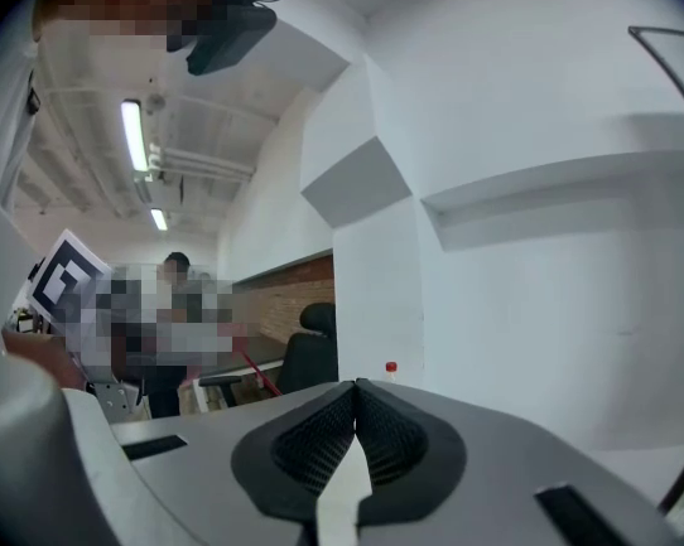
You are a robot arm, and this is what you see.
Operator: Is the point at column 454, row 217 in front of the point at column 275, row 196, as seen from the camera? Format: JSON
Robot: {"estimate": true}
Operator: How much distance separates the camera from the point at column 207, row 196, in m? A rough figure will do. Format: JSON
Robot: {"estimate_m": 3.0}
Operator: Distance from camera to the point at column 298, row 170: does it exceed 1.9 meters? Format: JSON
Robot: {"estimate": false}
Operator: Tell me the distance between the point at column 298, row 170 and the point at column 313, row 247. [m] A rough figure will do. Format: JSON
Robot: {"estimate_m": 0.6}
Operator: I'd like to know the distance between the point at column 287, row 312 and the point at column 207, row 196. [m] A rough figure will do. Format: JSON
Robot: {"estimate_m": 3.1}
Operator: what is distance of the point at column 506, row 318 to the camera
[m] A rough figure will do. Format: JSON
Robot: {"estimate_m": 0.4}
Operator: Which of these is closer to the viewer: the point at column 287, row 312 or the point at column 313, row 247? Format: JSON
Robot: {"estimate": "point at column 313, row 247"}
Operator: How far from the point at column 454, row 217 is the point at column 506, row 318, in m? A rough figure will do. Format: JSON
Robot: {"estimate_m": 0.4}
